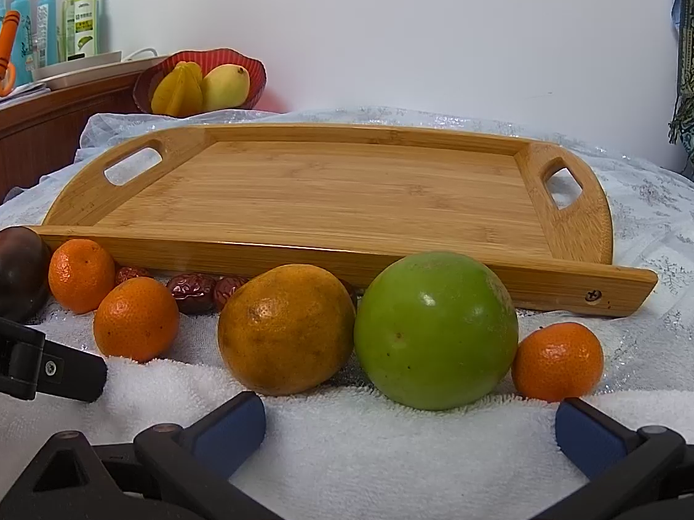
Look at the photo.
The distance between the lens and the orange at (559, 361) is 15 centimeters.
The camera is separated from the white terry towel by 13 centimeters.
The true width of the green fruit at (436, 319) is 5 centimeters.
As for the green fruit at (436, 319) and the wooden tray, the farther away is the wooden tray.
